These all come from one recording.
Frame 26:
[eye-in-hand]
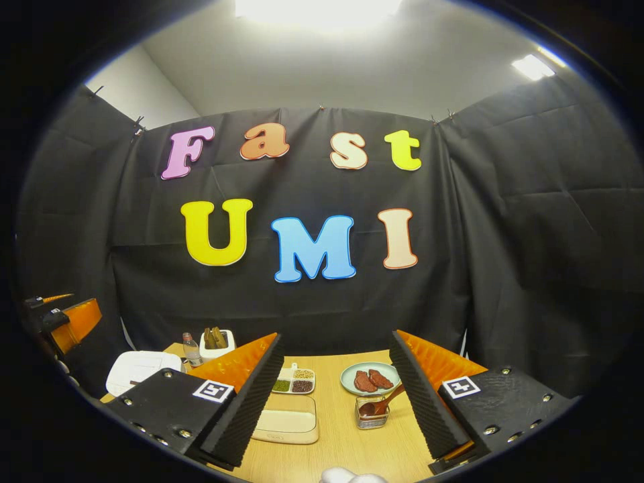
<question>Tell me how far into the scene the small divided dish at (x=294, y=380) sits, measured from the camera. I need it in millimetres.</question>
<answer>about 582 mm</answer>
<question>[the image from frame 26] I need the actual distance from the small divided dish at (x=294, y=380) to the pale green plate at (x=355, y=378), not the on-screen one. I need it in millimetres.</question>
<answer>about 208 mm</answer>
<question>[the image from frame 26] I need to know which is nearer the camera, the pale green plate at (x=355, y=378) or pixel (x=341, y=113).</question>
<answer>the pale green plate at (x=355, y=378)</answer>
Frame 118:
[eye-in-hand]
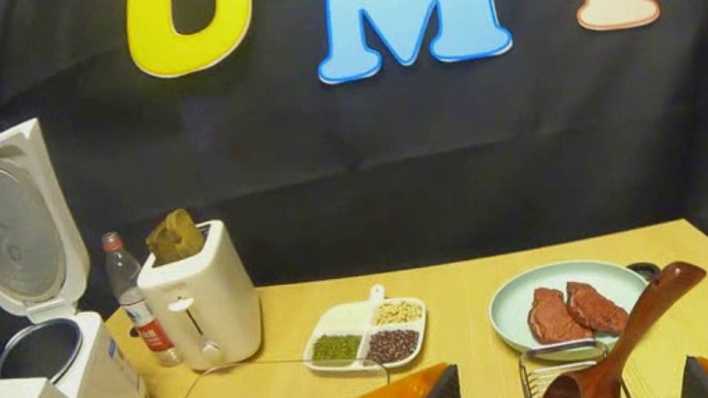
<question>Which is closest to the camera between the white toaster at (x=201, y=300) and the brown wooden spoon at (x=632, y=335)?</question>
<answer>the brown wooden spoon</answer>
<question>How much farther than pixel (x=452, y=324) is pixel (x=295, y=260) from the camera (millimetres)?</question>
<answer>about 318 mm</answer>
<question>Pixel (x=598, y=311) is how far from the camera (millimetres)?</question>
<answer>about 437 mm</answer>
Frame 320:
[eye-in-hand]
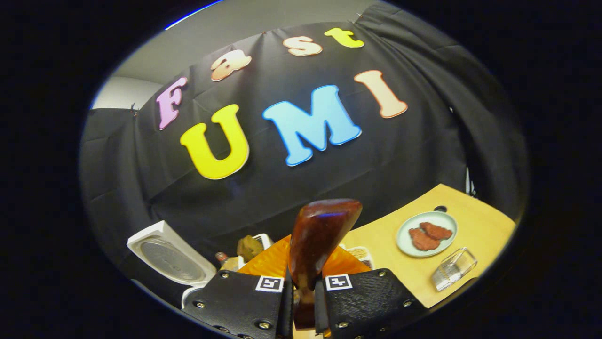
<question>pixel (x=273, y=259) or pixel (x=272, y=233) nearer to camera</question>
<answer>pixel (x=273, y=259)</answer>
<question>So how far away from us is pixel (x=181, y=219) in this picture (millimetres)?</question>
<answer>about 599 mm</answer>
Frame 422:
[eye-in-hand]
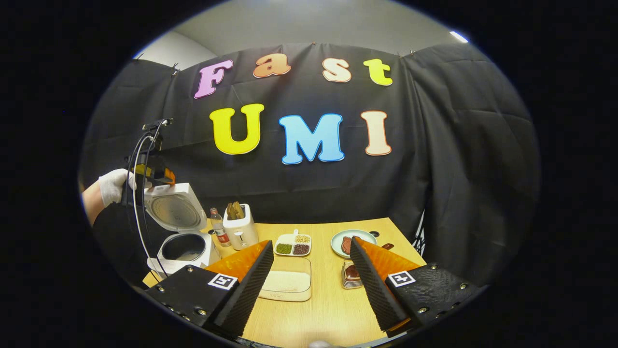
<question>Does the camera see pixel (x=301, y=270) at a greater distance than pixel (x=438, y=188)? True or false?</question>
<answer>false</answer>
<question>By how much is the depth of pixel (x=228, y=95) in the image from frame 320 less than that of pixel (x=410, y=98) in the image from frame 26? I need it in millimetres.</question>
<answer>1142 mm</answer>
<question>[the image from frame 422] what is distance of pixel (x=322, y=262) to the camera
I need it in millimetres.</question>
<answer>about 518 mm</answer>
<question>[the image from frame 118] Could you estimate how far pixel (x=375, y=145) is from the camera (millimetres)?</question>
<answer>about 791 mm</answer>
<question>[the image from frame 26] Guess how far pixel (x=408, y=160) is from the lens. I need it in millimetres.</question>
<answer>about 1057 mm</answer>
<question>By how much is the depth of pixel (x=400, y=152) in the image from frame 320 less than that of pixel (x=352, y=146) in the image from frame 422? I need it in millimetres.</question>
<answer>272 mm</answer>
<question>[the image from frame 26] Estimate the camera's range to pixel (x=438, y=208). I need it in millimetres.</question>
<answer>about 1012 mm</answer>
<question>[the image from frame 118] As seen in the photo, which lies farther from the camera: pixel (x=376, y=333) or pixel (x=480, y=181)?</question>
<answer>pixel (x=480, y=181)</answer>
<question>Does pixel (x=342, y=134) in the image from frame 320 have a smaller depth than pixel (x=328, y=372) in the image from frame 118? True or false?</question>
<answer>false</answer>
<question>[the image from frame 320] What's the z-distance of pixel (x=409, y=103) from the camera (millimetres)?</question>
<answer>about 537 mm</answer>
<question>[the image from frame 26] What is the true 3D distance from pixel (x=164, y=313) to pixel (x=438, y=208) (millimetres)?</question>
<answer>about 1508 mm</answer>
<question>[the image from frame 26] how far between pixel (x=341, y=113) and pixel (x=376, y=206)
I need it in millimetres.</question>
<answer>about 694 mm</answer>
